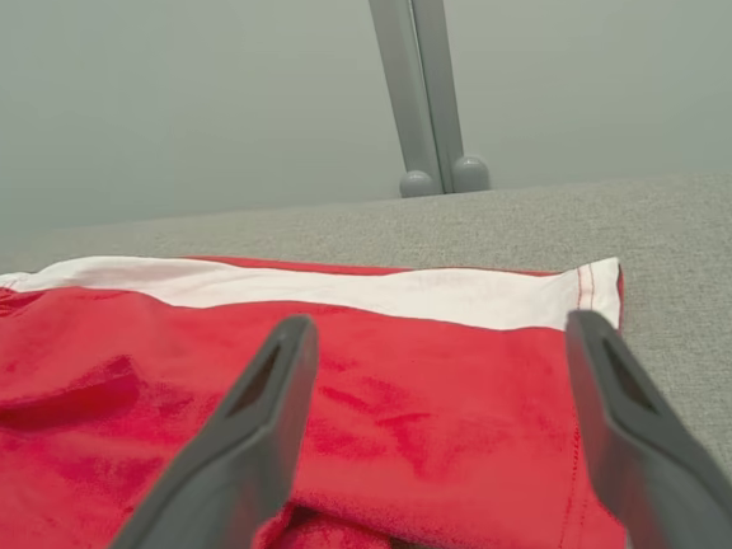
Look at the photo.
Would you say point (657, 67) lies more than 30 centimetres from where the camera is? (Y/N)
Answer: Y.
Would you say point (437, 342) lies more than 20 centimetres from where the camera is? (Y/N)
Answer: Y.
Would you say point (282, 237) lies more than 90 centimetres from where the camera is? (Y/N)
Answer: N.
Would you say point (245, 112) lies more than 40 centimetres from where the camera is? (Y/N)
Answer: Y.
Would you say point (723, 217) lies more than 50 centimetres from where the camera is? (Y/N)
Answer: N.
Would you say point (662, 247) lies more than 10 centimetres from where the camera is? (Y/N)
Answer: Y.
